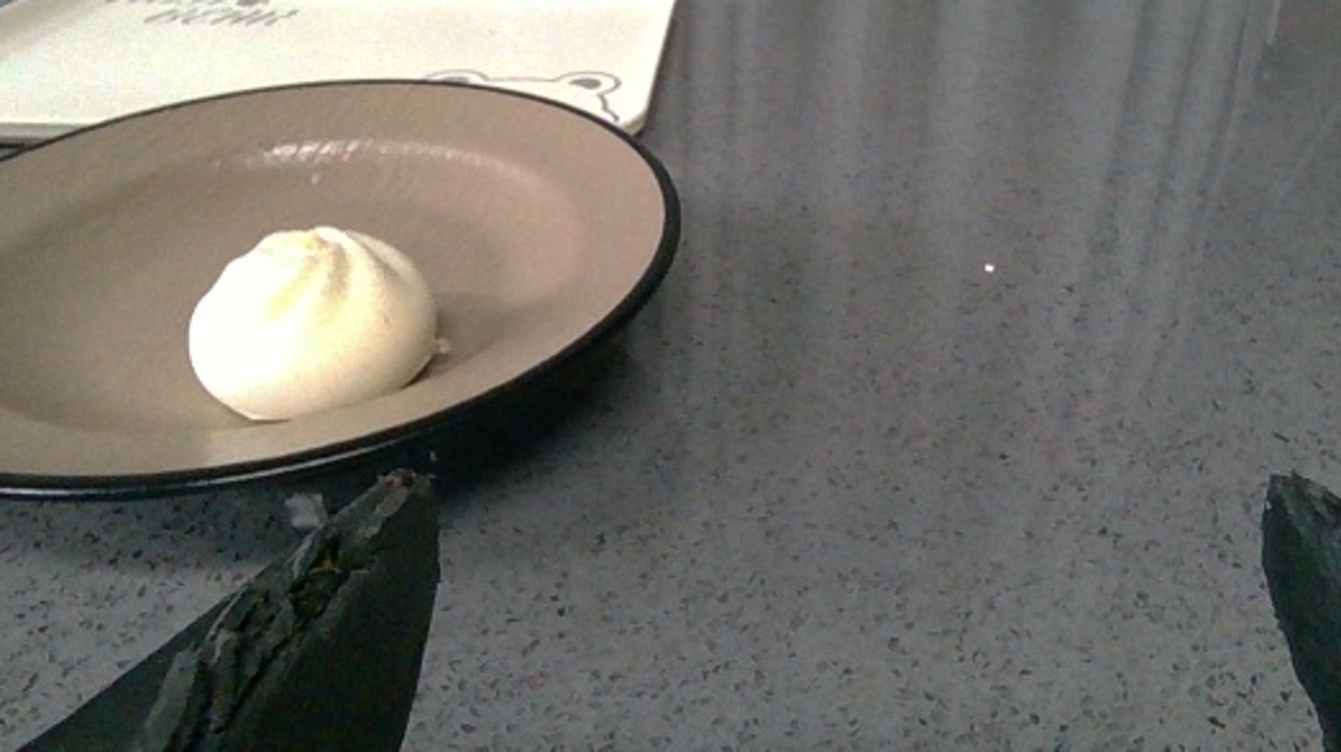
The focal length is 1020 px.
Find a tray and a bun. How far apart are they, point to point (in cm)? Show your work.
Tray: pixel (310, 34), depth ≈ 59.1 cm
Bun: pixel (310, 321), depth ≈ 23.4 cm
Difference across the image ≈ 21.5 cm
Depth difference = 59.1 − 23.4 = 35.7 cm
Straight-line distance = √(difference across the image² + depth difference²) = √(21.5² + 35.7²) = 41.7 cm
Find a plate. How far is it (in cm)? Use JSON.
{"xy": [528, 200], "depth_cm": 33.4}
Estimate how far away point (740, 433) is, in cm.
28.6
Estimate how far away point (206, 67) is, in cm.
54.2
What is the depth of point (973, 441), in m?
0.286
